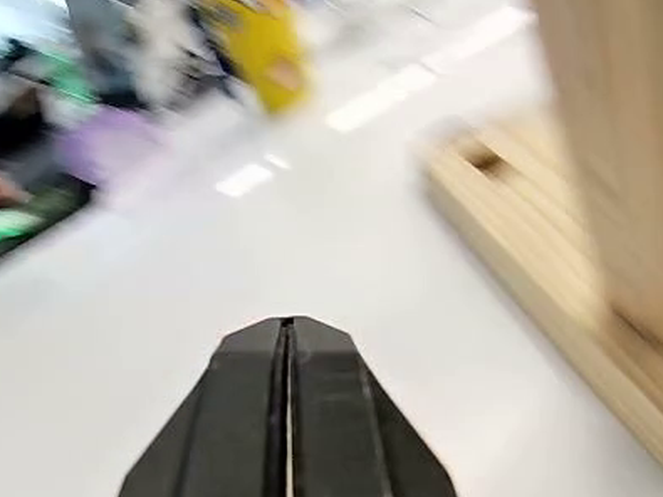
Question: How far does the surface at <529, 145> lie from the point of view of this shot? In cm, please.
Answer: The camera is 28 centimeters from the surface at <529, 145>.

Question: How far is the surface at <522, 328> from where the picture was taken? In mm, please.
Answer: It's about 211 millimeters away.

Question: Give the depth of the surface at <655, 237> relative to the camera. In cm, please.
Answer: Depth: 14 centimeters.

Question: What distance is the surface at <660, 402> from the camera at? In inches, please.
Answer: Estimated at 6 inches.

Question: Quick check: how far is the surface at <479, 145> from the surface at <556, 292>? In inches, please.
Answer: It's about 5 inches.

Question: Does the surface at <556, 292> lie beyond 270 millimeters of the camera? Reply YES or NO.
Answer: NO

